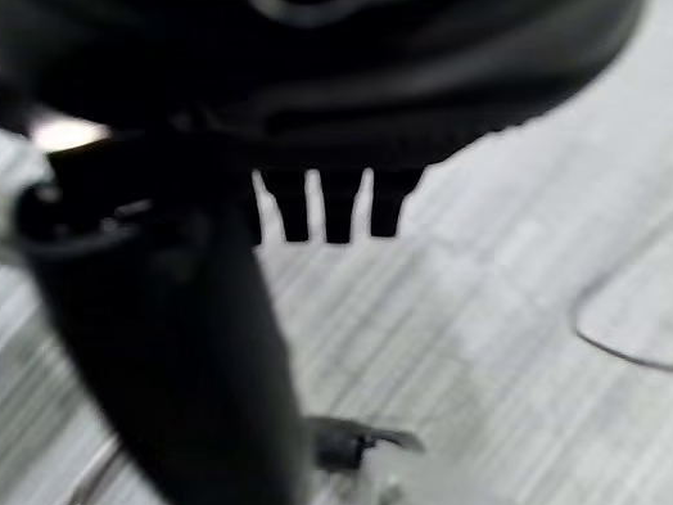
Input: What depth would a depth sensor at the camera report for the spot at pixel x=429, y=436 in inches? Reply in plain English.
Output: 22.2 inches from the camera.
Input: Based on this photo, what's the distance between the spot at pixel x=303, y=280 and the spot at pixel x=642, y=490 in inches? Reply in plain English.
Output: 22.1 inches or so.
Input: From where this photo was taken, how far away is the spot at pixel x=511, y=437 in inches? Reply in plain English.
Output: The depth is 21.9 inches.
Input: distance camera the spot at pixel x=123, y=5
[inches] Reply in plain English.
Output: About 1.7 inches.
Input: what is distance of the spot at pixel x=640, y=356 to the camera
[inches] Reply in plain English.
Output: 22.2 inches, roughly.
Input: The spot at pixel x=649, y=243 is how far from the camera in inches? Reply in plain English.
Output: Depth: 23.3 inches.
